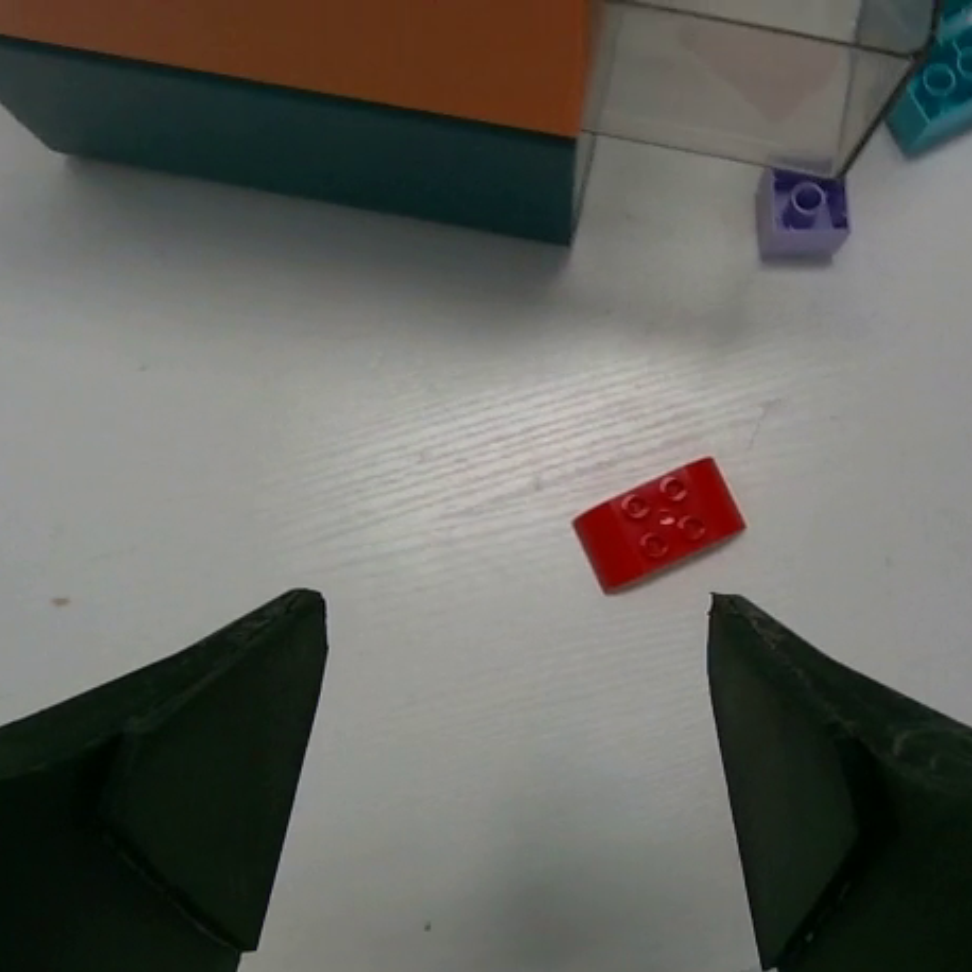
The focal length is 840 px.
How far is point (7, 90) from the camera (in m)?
0.308
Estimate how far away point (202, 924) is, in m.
0.099
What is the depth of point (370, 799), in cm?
32.5
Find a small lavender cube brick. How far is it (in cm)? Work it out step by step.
Location: (801, 211)
Endpoints: (758, 214), (847, 214)
Apparent size = 847 - 758 = 89 px
Real size ≈ 3.6 cm
Depth = focal length · real size / apparent size = 840 · 3.6 / 89 = 34.0 cm
